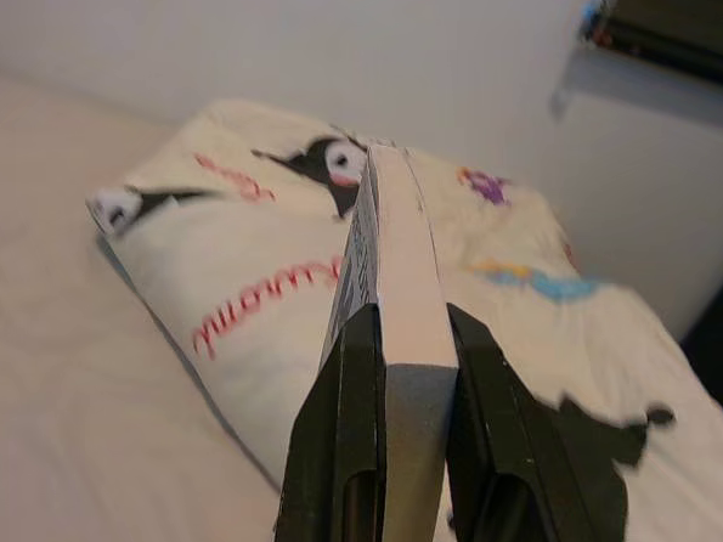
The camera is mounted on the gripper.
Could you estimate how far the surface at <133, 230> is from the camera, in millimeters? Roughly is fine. 465
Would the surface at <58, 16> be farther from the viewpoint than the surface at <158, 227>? yep
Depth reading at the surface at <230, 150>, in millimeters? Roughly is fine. 747
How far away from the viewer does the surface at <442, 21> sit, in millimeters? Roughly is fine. 836
